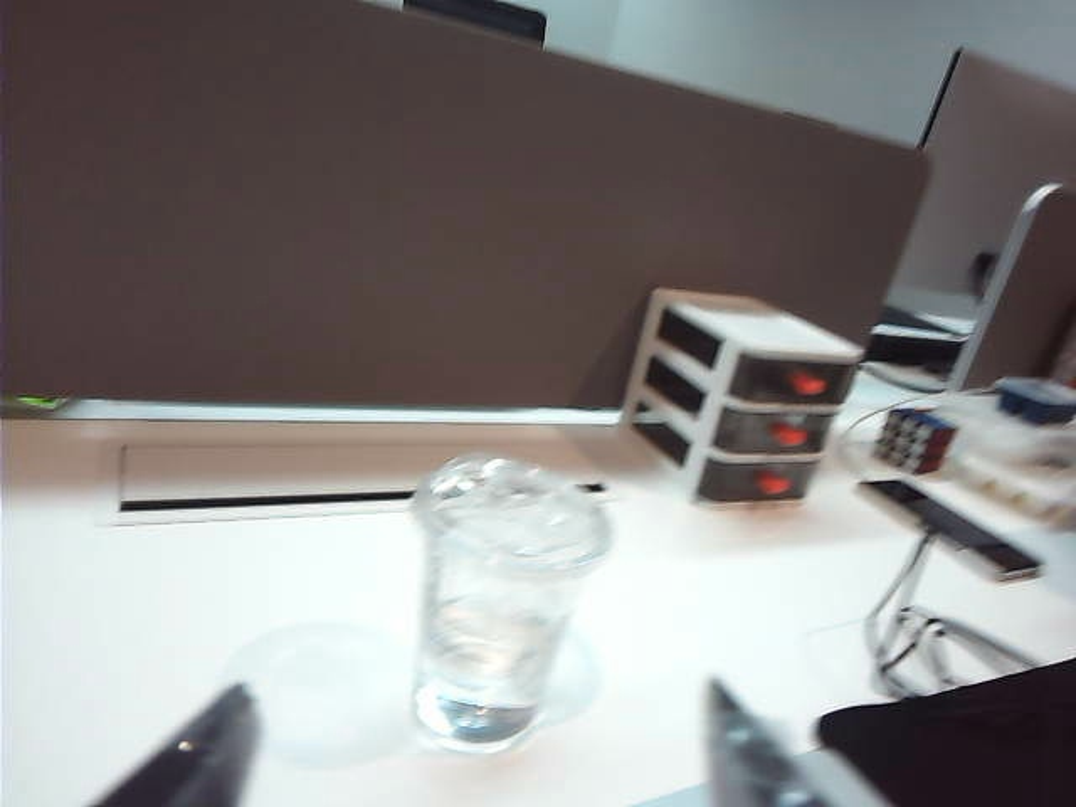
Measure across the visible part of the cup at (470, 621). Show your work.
Actual span ~ 14.1 cm
Opposite edges: (425, 729), (535, 466)
Span in the image = sqrt((535 - 425)**2 + (729 - 466)**2) = 285 px
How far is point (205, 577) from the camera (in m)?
0.449
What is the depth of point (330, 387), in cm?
65.1
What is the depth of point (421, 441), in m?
0.678
